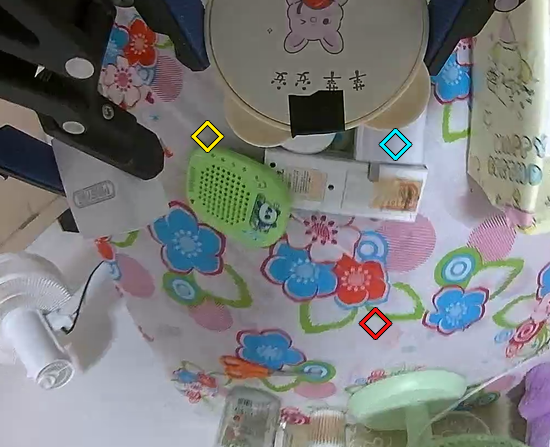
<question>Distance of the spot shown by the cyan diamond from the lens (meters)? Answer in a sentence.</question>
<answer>The z-distance from the camera to the spot shown by the cyan diamond is 0.205 m.</answer>
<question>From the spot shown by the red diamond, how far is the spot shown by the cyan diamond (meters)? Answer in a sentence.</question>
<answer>Going straight from the spot shown by the red diamond to the spot shown by the cyan diamond covers 0.215 m.</answer>
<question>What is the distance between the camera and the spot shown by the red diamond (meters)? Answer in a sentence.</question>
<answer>In this image, the depth of the spot shown by the red diamond is roughly 0.345 m.</answer>
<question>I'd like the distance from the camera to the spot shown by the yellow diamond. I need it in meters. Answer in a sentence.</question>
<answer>Seen from the camera, the spot shown by the yellow diamond lies at a depth of 0.259 m.</answer>
